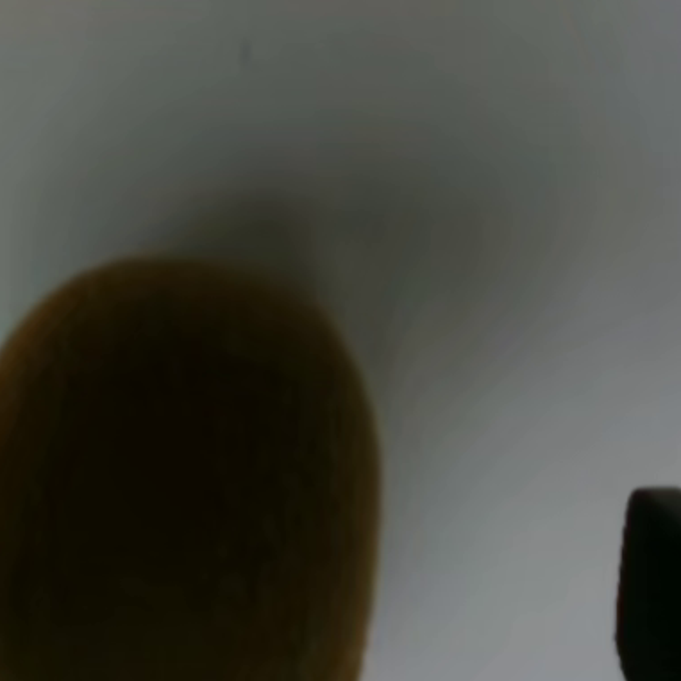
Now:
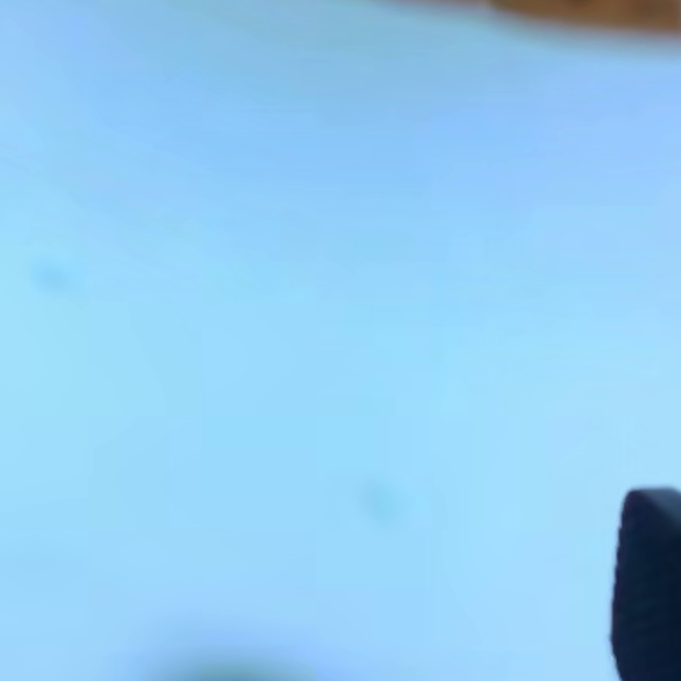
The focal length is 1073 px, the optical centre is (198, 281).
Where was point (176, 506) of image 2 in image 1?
out of view
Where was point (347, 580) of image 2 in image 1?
out of view
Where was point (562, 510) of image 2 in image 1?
out of view
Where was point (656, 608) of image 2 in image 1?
on the gripper
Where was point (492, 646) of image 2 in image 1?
out of view
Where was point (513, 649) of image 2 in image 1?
out of view
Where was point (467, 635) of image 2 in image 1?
out of view
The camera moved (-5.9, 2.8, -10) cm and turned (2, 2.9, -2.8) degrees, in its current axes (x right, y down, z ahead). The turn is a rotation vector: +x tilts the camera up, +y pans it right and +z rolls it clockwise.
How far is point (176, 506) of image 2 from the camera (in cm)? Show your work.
In image 1: out of view, so can't triangulate
Depth ≈ 28.2 cm
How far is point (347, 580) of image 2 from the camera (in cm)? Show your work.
In image 1: out of view, so can't triangulate
Depth ≈ 28.8 cm
